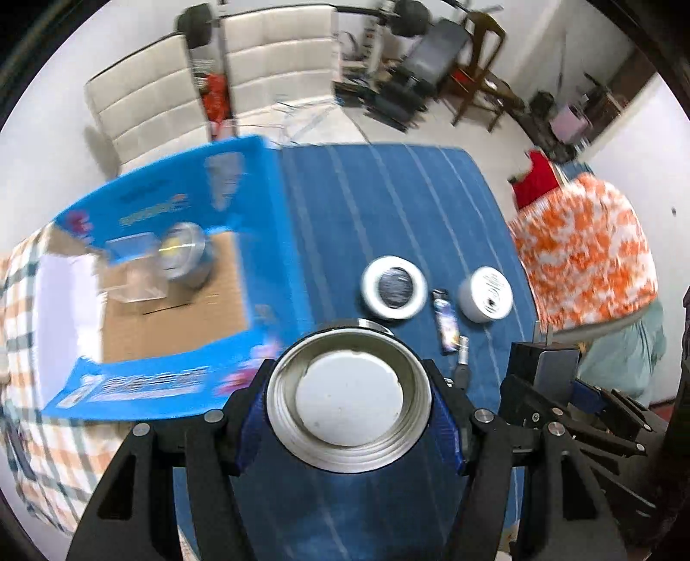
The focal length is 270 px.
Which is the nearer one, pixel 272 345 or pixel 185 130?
pixel 272 345

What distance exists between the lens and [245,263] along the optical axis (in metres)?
0.295

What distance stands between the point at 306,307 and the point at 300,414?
10.8 cm

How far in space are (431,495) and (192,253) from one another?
410 mm

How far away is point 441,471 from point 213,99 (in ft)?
5.886

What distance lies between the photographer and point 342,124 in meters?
0.785

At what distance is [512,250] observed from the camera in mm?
374

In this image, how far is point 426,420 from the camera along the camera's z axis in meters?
0.089

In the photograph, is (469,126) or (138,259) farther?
(469,126)

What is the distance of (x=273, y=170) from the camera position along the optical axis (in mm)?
225

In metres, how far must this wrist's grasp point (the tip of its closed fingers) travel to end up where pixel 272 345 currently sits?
0.138

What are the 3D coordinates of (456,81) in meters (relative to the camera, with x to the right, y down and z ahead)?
(0.788, -1.521, 1.322)

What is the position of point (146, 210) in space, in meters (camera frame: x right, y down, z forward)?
(-0.233, -0.097, 0.231)

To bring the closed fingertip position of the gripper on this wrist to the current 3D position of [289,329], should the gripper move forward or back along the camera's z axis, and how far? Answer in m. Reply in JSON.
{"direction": "forward", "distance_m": 0.073}

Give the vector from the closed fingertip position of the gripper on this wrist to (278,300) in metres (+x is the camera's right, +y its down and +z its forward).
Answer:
(-0.059, -0.029, 0.094)

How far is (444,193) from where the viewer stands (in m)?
0.381

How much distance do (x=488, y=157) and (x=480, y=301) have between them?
1.729 m

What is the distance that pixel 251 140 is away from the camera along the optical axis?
0.714ft

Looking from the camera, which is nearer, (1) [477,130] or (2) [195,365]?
(2) [195,365]

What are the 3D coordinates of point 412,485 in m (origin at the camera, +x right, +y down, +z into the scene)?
(0.082, 0.240, 0.261)

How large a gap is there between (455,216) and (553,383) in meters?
0.315

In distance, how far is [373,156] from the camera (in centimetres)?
37.9

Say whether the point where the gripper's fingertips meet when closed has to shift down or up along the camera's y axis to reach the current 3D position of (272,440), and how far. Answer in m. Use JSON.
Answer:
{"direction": "down", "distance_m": 0.130}

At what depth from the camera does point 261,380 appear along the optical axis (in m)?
0.094

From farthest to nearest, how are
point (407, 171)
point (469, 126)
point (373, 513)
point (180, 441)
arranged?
point (469, 126) > point (407, 171) > point (373, 513) > point (180, 441)

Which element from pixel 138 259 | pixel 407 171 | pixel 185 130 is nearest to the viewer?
pixel 138 259

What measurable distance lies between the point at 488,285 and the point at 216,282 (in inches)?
13.44
